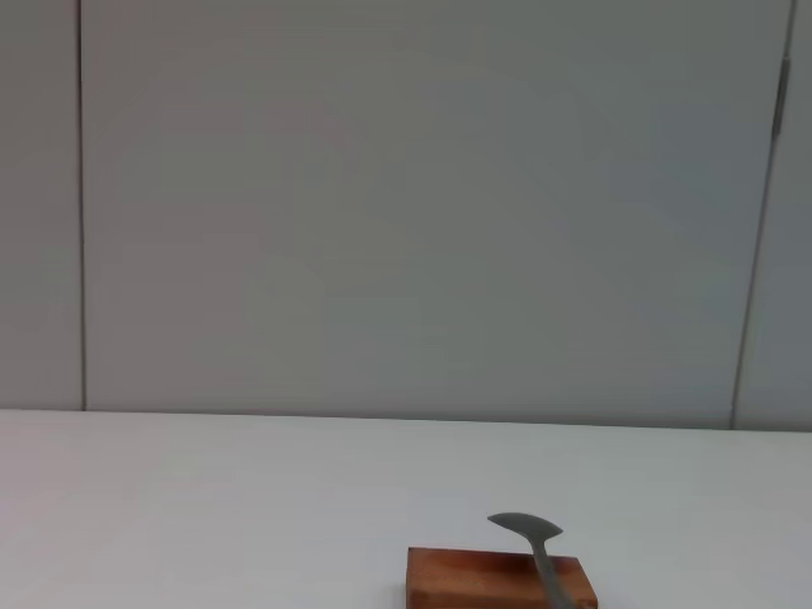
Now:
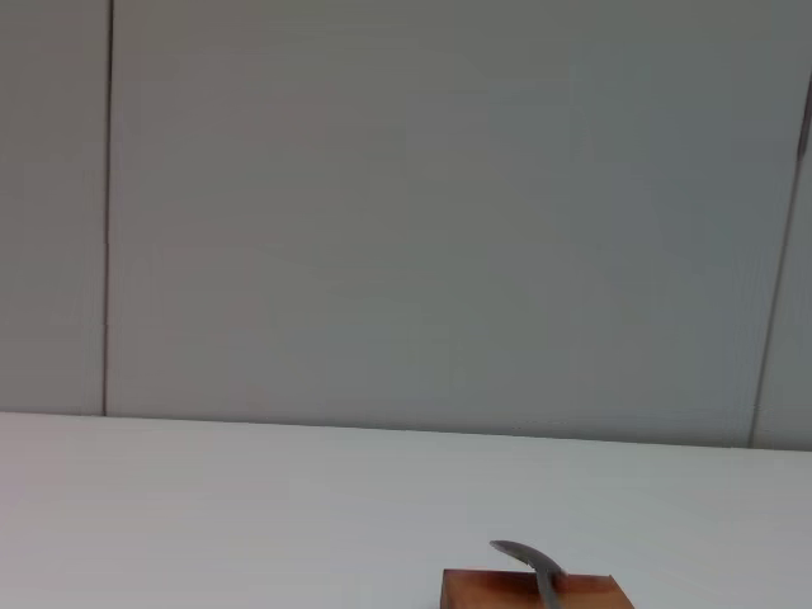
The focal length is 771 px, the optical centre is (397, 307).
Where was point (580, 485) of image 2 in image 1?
[557, 469]
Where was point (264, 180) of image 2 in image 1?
[237, 172]
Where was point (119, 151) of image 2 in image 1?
[92, 146]
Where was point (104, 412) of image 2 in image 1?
[84, 407]
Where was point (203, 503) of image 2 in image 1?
[177, 493]
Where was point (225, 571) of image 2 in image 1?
[194, 559]
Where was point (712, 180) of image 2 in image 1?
[686, 163]
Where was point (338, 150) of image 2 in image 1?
[310, 140]
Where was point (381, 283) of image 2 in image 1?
[357, 273]
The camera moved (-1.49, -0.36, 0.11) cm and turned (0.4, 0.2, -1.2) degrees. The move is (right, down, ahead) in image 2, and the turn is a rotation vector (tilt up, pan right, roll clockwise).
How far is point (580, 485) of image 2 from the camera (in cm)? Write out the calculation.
Same point in image 1: (557, 469)
Lens distortion: small
With the camera's turn undone = (557, 469) rotated by (-0.4, -0.2, 1.2) degrees = (551, 478)
Parallax in x = 551 - 580 = -29 px
Pixels from centre = 551 - 397 = 154 px
Depth = (focal length × move right - pixels from centre × move ahead) / parallax = (771 × (-1.49) - 154 × 0.11) / (-29) = (-1148.79 - 16.94) / (-29) = -1165.73 / (-29) = 40.2 cm
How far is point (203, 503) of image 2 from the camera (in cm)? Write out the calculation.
Same point in image 1: (177, 493)
Lens distortion: small
With the camera's turn undone = (177, 493) rotated by (-0.4, -0.2, 1.2) degrees = (170, 494)
Parallax in x = 170 - 203 = -33 px
Pixels from centre = 170 - 397 = -227 px
Depth = (focal length × move right - pixels from centre × move ahead) / parallax = (771 × (-1.49) - (-227) × 0.11) / (-33) = (-1148.79 - (-24.97)) / (-33) = -1123.82 / (-33) = 34.1 cm
